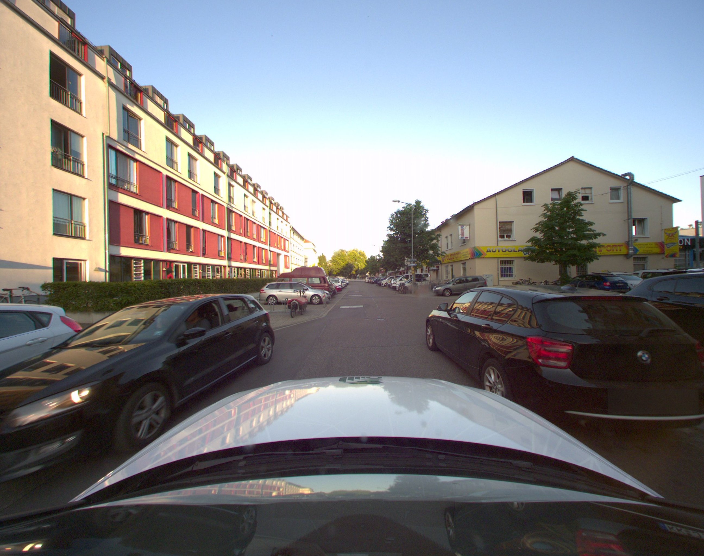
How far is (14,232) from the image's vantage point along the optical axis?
11959 millimetres

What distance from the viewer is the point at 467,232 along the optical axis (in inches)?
985

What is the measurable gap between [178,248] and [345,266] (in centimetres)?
5307

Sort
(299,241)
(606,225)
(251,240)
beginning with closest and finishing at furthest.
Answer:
(606,225) → (251,240) → (299,241)

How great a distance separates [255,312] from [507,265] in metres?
24.8

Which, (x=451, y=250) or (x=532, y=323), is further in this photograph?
(x=451, y=250)

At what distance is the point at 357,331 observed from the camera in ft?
25.3

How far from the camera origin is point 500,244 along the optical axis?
78.7ft

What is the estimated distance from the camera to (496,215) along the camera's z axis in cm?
2394

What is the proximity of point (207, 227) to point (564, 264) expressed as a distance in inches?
1275

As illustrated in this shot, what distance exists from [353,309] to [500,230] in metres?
18.3

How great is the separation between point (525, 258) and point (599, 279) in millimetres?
5982

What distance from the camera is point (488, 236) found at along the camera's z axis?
78.6 feet

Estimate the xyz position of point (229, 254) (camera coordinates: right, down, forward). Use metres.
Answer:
(-15.66, -2.70, 32.36)

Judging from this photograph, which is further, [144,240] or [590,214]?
[590,214]

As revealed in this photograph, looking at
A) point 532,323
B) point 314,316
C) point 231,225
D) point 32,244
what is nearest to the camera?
point 532,323

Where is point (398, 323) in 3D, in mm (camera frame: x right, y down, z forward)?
(1392, 1537, 8764)

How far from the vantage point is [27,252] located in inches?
490

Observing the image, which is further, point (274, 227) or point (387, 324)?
point (274, 227)

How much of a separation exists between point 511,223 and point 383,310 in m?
18.8

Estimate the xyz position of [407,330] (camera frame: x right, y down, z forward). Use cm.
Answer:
(143, 153, 750)

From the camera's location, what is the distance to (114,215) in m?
17.0

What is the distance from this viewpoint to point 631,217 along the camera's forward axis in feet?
76.9
